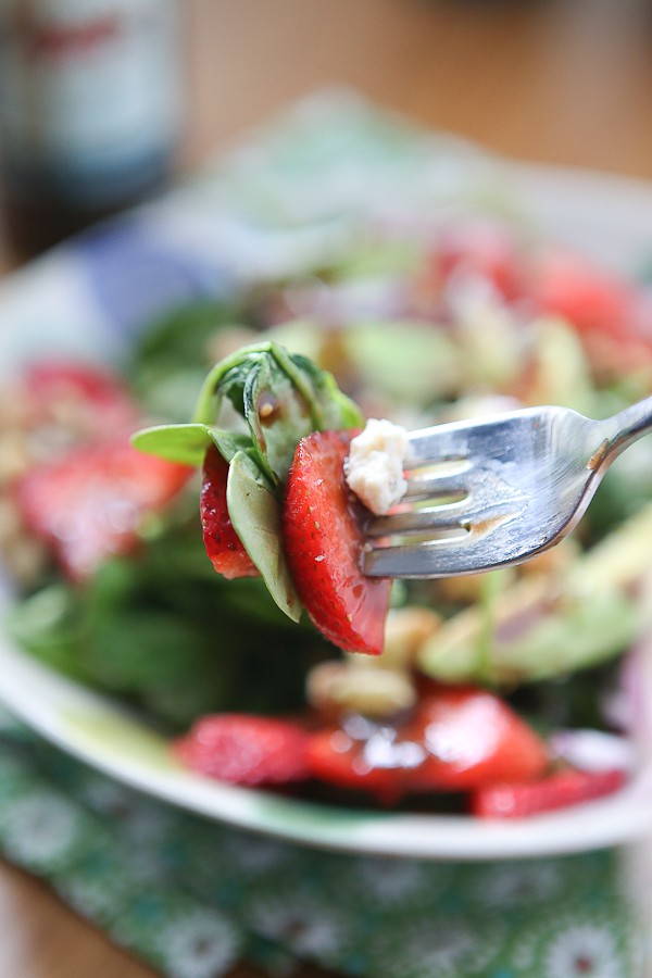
With the crumbled cheese at (377, 465) set to zero depth, the sliced strawberry at (431, 748) sits at 7.1 cm.
The direct distance between the spot at (123, 671) and the green leaf at (261, 530) works out to 11.3 cm.
For the green leaf at (261, 530) versus the spot at (30, 530), the deeper object is the spot at (30, 530).
Measured in 3D, the distance from the sliced strawberry at (431, 748) to the crumbled cheese at (377, 465) is 9.0 cm.
Seen from the camera, the fork tine at (442, 555) lies at a depth of 26.5 cm.
The spot at (164, 510) and the spot at (328, 617) differ in depth, and the closer of them is the spot at (328, 617).
The depth of the spot at (123, 671) is 35.3 cm.
